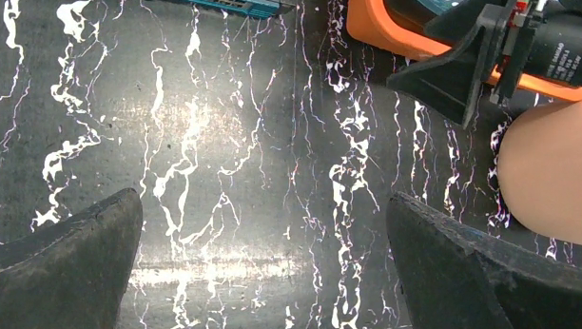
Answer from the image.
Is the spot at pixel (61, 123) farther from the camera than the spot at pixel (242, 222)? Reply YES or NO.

NO.

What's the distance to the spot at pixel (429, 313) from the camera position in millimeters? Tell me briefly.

Approximately 113 mm.

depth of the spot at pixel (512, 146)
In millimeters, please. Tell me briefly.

That's 624 mm.

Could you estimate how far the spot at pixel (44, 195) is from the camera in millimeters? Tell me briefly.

About 388 mm.

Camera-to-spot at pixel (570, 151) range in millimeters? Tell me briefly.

It's 539 mm away.

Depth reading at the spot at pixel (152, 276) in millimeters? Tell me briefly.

Estimated at 432 mm.

